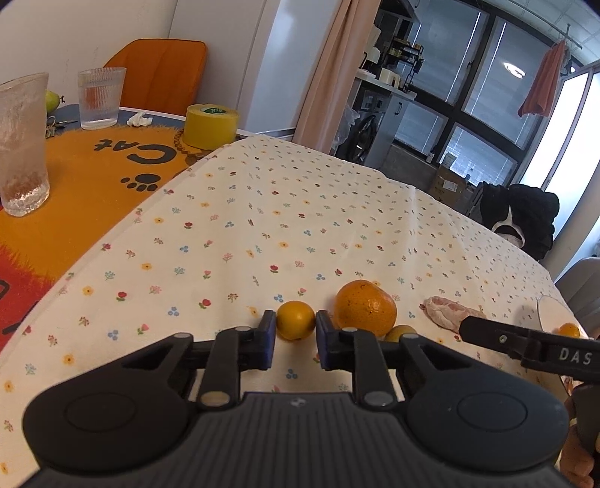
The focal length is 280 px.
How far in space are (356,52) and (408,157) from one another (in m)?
1.76

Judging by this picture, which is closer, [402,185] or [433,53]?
[402,185]

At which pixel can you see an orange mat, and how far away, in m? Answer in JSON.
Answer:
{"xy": [86, 176], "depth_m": 0.241}

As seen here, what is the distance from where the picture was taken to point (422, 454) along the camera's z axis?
0.04 meters

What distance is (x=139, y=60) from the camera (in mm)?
725

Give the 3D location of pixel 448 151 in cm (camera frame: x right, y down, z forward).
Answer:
(149.1, -99.0, 235.2)

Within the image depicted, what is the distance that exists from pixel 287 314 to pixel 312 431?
11.7cm

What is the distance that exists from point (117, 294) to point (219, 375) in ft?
0.41

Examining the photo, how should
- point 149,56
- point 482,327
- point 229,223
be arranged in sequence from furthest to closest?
point 149,56 → point 229,223 → point 482,327

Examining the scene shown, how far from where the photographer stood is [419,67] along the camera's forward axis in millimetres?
2048

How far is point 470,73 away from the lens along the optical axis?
73.17 inches

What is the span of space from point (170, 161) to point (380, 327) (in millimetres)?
299

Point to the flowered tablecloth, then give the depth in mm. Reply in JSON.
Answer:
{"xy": [239, 225], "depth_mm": 220}

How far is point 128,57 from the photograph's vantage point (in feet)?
2.34

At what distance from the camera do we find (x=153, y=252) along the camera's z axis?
189 millimetres

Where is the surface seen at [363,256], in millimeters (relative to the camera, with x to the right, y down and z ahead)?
(64, 5, 268)

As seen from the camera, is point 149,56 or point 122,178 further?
point 149,56

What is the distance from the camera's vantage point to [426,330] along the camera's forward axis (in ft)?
0.70

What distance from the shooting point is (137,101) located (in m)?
0.78
